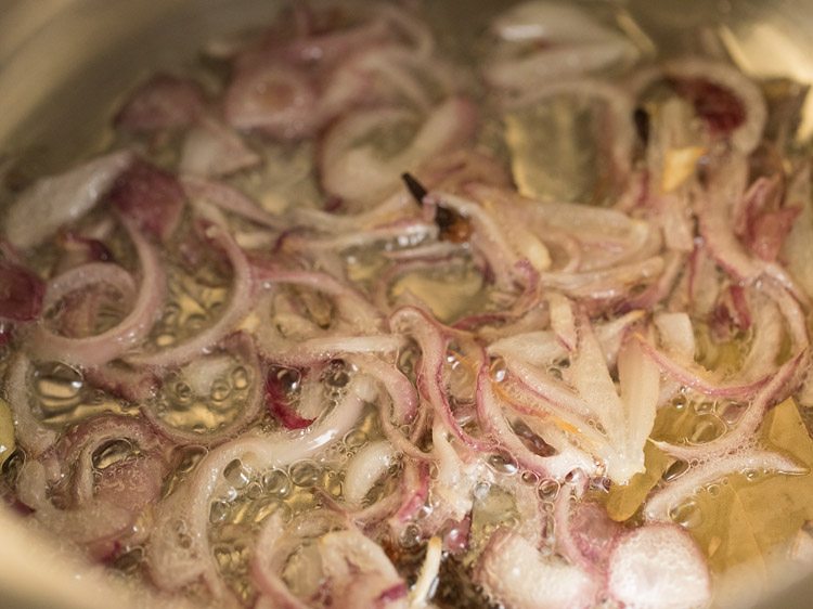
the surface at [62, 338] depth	195 mm
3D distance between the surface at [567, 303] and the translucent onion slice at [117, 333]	82 mm
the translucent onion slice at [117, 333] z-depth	195 mm
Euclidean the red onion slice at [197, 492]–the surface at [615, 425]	71 mm
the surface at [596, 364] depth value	187 mm
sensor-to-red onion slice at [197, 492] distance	178 mm
